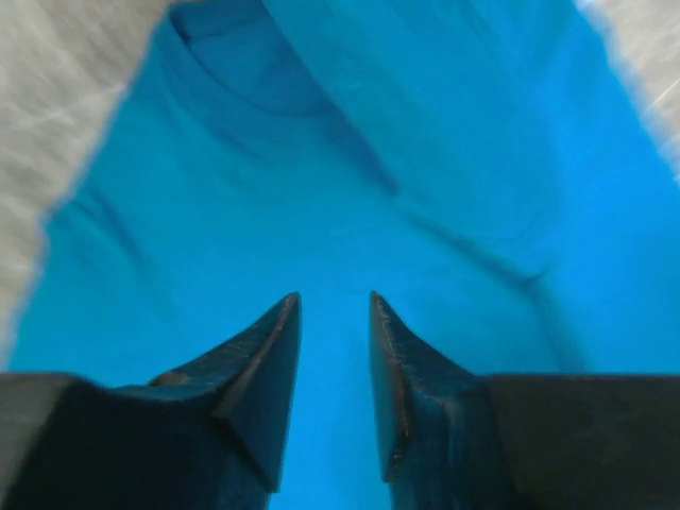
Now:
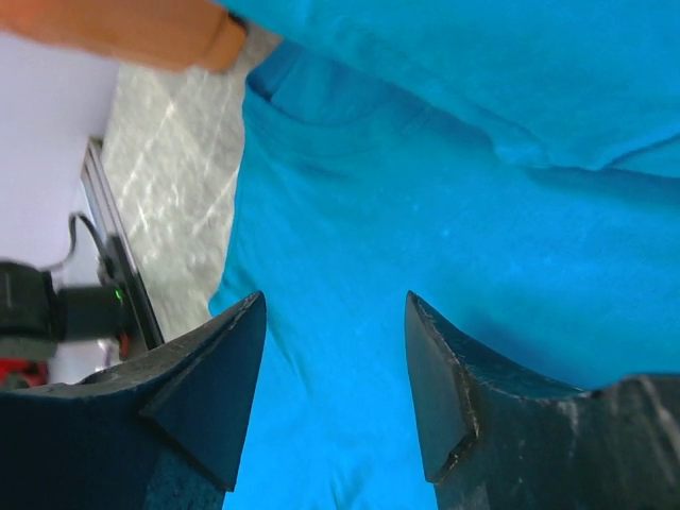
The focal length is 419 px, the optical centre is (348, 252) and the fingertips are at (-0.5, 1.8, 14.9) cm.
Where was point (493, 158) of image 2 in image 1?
[389, 199]
